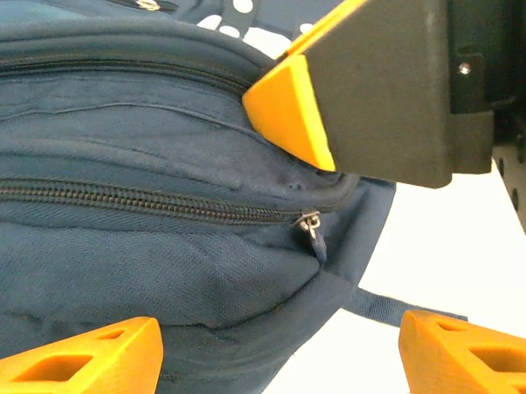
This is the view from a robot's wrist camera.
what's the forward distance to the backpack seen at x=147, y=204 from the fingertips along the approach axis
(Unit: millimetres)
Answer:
30
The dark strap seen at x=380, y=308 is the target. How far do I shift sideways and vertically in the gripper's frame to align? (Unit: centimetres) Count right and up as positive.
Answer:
(8.6, -13.3)
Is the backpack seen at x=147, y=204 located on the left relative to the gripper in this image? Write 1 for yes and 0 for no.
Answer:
1
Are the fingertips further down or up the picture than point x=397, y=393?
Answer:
up
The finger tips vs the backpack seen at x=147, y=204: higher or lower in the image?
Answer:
lower
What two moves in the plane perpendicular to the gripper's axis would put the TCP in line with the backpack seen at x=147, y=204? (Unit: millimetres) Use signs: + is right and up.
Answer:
(-43, 25)
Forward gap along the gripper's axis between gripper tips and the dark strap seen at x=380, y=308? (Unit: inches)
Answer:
6.1
